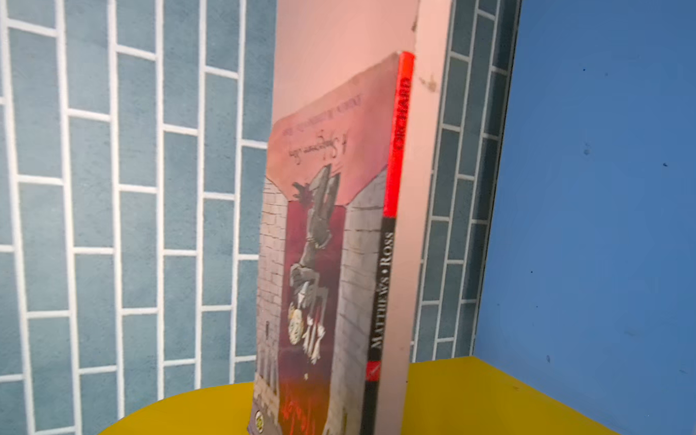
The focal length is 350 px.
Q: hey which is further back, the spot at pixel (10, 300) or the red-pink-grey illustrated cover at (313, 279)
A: the spot at pixel (10, 300)
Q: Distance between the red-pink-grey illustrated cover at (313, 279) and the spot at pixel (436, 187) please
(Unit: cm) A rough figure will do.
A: 38 centimeters
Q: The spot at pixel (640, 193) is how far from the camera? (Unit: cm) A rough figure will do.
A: 29 centimeters
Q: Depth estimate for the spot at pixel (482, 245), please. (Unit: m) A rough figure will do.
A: 0.55 meters
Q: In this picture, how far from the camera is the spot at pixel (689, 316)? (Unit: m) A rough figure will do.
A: 0.25 meters
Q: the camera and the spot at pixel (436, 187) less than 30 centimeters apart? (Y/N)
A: N
